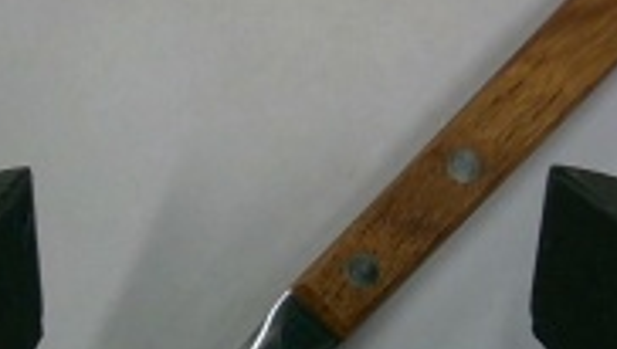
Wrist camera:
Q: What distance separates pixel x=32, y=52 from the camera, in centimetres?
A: 14.2cm from the camera.
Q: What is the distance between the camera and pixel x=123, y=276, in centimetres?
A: It's 13.5cm away.
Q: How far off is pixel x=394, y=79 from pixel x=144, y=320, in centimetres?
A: 6.8cm
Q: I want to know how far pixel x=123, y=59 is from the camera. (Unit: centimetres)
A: Estimated at 14.4cm.
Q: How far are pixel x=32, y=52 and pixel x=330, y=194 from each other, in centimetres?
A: They're about 6.6cm apart.
